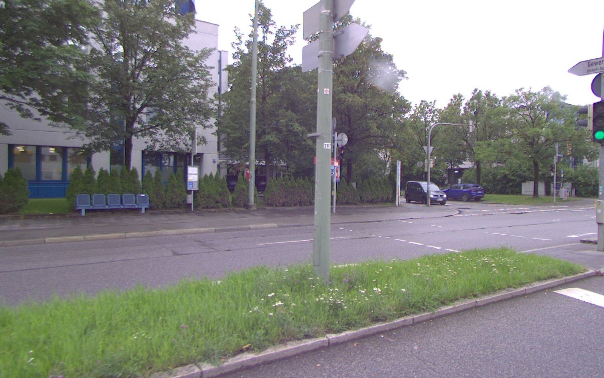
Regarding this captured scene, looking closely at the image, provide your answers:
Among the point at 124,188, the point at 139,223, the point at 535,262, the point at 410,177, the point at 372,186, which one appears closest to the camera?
the point at 535,262

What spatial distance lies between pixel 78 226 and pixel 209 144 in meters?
15.3

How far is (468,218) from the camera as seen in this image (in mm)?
16816

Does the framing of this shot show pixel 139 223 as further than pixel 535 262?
Yes

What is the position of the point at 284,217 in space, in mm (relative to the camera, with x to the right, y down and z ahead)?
(-703, 1104, 15905)

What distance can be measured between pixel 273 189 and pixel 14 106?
11931 mm

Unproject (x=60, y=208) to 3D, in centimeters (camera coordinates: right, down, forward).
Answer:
(-936, 71, 1527)

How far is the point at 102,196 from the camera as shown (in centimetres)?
1579

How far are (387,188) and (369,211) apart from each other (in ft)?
20.2

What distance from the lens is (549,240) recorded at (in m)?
10.3

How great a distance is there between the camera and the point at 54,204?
15.9 metres

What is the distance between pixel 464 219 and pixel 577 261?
10572mm

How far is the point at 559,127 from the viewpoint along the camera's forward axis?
110 ft

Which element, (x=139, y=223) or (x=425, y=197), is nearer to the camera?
(x=139, y=223)

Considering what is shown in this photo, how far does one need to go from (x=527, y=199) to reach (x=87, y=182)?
33.9 meters

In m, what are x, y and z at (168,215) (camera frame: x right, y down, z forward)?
(-5.20, 1.00, 15.40)

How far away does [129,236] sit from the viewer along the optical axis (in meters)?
11.4

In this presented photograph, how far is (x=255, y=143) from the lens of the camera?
20.5 m

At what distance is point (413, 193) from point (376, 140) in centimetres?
963

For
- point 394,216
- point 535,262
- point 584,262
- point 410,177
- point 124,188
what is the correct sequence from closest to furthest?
1. point 535,262
2. point 584,262
3. point 124,188
4. point 394,216
5. point 410,177

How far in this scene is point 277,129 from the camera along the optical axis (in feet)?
74.5

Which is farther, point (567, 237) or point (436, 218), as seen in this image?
point (436, 218)

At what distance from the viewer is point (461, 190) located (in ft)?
126
